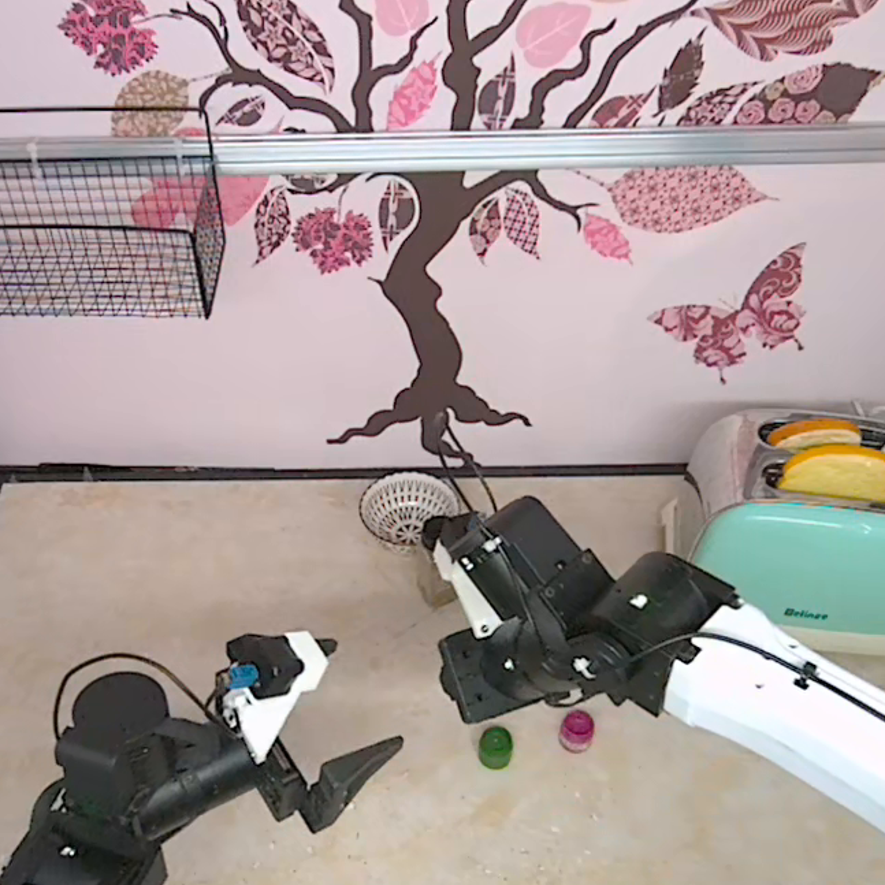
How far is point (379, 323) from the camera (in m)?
1.11
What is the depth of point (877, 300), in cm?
111.0
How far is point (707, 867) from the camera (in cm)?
91.3
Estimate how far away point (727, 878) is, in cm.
90.4
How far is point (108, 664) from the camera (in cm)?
106.3
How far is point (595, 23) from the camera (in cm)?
87.5
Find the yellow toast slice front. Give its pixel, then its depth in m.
(852, 473), 0.953 m
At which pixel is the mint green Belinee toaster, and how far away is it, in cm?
(836, 528), 97.0 cm
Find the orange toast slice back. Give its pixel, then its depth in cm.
(803, 432), 98.7 cm
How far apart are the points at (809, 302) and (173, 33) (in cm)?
71.4
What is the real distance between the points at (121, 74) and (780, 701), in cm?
78.9
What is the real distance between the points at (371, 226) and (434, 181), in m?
0.08
